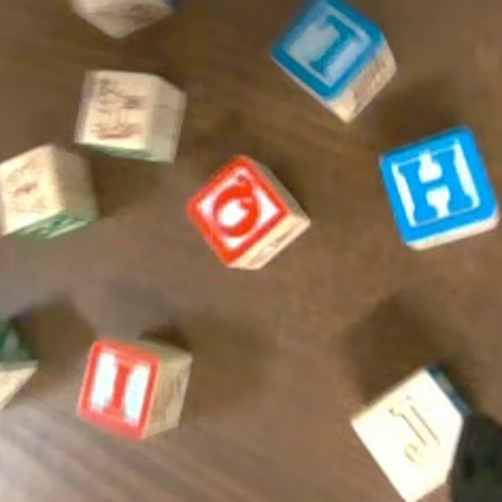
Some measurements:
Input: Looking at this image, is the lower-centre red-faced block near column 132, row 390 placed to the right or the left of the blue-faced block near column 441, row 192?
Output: Left
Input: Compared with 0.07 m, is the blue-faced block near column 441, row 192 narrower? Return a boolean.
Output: True
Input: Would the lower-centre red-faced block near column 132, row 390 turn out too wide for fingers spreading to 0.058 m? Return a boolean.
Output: False
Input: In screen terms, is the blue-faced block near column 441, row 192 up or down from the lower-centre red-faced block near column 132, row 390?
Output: Up
